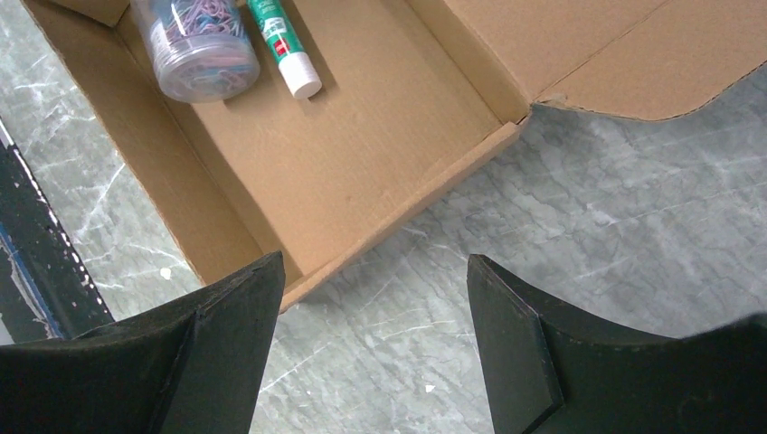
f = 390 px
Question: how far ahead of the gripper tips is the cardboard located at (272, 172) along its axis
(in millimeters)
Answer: 112

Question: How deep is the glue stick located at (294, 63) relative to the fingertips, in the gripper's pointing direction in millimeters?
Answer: 138

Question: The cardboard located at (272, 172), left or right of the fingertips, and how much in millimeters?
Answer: 75 left

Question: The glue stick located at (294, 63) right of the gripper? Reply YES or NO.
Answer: NO

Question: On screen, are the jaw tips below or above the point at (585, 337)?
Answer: above

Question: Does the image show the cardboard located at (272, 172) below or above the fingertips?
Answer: above

